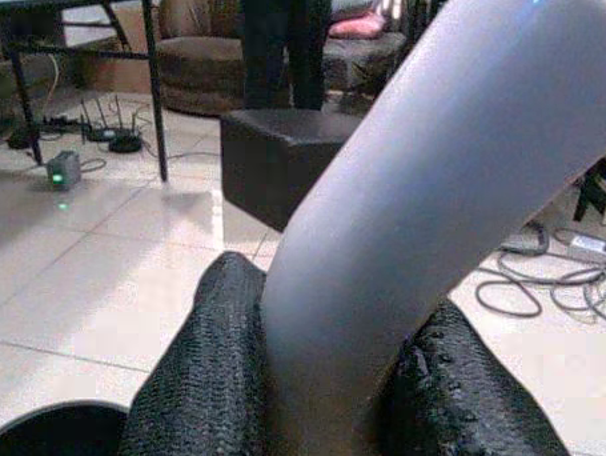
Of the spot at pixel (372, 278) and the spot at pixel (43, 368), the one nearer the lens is the spot at pixel (372, 278).
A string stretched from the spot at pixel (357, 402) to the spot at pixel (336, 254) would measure 0.021 meters.
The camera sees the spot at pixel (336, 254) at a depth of 0.068 meters.
